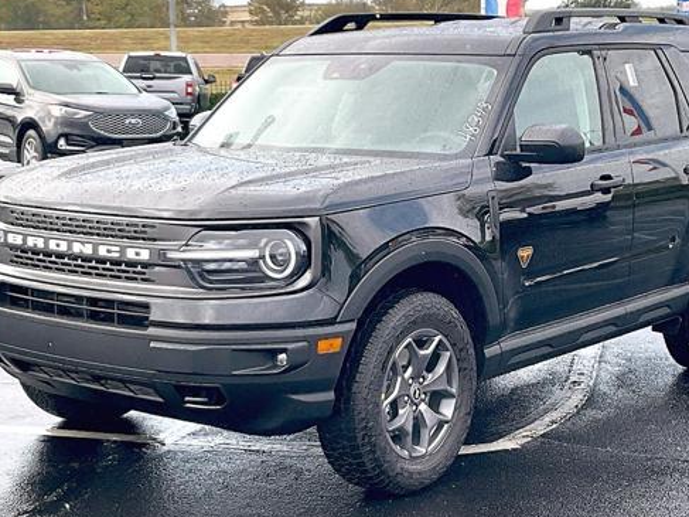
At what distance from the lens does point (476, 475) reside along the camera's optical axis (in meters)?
5.31

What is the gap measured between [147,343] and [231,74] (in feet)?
155

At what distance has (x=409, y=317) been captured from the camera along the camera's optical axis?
4912 mm

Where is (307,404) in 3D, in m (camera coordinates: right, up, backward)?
(-0.14, -0.55, -4.61)

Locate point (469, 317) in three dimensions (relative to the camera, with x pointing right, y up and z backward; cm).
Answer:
(55, -26, -541)

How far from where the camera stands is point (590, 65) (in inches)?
245

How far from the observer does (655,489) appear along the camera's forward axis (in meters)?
5.12

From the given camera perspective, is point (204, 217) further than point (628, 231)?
No

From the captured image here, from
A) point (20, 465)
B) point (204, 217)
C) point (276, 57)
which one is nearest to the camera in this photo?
point (204, 217)

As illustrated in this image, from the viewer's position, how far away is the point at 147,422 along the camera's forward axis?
6080 millimetres

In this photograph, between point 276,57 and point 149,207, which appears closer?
point 149,207

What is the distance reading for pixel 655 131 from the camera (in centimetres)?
650

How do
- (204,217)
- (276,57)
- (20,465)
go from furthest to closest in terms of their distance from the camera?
(276,57) > (20,465) > (204,217)

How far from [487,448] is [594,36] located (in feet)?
7.21

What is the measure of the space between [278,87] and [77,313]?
204 centimetres

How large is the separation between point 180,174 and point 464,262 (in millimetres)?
1233

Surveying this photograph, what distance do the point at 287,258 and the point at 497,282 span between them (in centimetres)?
118

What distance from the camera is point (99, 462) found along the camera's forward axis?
5.45 meters

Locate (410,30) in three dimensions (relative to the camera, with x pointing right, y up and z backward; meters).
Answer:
(0.34, 1.17, -6.26)

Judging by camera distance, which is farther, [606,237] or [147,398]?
[606,237]

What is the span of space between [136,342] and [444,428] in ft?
4.60

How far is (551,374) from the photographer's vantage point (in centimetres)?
711

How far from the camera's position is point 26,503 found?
4944 mm
